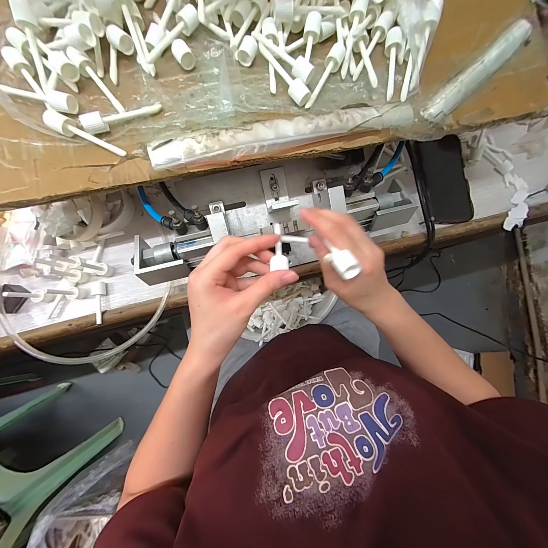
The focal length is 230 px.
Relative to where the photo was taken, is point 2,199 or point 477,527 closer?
point 477,527

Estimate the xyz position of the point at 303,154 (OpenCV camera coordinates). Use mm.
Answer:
(35, -142, 273)

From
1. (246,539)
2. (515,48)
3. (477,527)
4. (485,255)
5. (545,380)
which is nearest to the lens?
(477,527)

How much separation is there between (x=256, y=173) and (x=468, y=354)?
1399 millimetres

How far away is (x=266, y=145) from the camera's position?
0.252 meters

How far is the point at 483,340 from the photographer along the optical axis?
3.573 ft

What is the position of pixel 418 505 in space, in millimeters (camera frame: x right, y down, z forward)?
(89, 142, 142)

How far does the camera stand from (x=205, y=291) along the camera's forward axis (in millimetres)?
198

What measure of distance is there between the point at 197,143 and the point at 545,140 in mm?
635

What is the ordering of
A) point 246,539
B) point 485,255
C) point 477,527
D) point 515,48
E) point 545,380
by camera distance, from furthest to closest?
point 485,255
point 545,380
point 515,48
point 246,539
point 477,527

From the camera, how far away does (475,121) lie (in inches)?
11.19

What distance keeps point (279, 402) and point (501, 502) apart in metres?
0.159

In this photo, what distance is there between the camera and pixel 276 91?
0.275m

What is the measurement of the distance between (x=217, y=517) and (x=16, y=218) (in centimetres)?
47.8

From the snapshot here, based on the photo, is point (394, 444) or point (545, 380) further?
point (545, 380)

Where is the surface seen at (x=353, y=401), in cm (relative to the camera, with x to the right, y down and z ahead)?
(7.7, 12.3, 22.3)

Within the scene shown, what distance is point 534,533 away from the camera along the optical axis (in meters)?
0.134

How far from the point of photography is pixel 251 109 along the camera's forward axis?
26.9 centimetres

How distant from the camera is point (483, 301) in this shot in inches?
49.13

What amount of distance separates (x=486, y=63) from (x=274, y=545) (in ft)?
1.655

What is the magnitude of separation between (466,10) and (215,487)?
592 mm

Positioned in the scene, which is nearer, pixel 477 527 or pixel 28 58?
pixel 477 527

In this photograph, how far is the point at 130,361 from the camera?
97.7 centimetres
